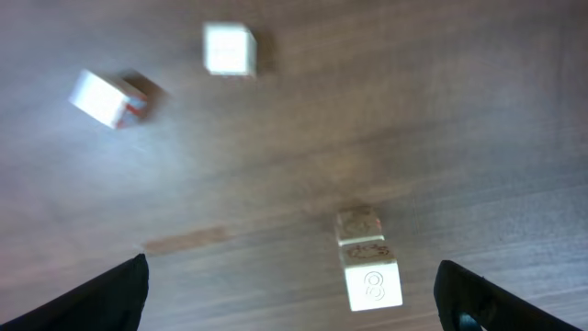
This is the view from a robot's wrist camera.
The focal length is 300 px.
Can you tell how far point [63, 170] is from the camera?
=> I'd estimate 27.0 cm.
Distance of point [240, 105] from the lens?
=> It's 24.9 cm away.
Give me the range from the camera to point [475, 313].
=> Its depth is about 7.5 cm.
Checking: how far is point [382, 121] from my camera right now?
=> Roughly 24.3 cm from the viewpoint.
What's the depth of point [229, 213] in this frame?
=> The depth is 26.7 cm.
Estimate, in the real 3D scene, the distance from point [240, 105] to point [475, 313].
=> About 21.4 cm.
